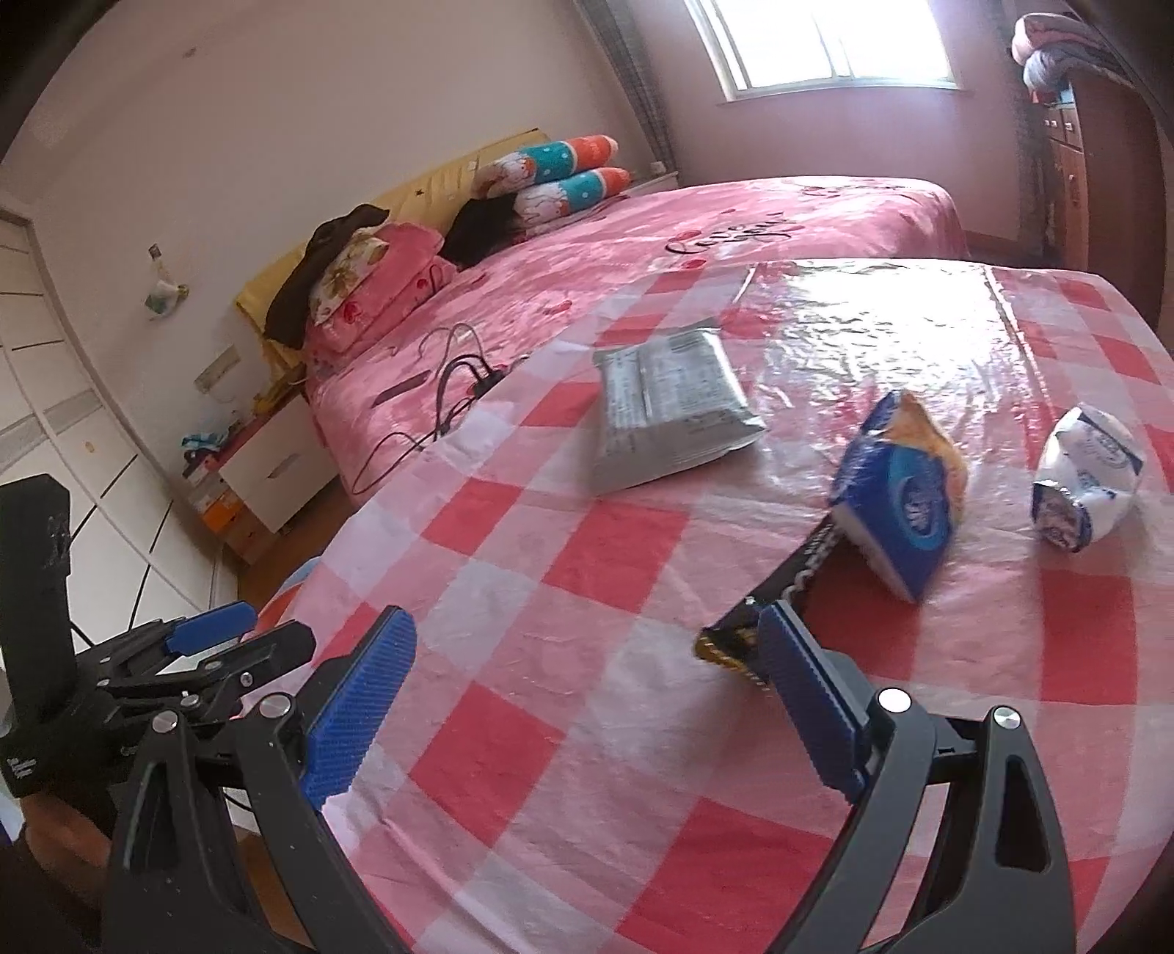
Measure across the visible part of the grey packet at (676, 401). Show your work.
True span ≈ 8.7 cm
Edges: (596, 425), (739, 383)
Apparent span = √((739 − 596)² + (425 − 383)²) = 149 px
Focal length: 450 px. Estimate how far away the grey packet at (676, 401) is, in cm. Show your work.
Distance from the camera = focal length × true span / apparent span = 450 × 8.7 / 149 = 26.3 cm
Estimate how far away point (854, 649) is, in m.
0.133
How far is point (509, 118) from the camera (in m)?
1.966
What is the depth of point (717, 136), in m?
2.107
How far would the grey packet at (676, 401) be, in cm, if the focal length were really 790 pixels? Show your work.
Distance from the camera = focal length × true span / apparent span = 790 × 8.7 / 149 = 46.1 cm
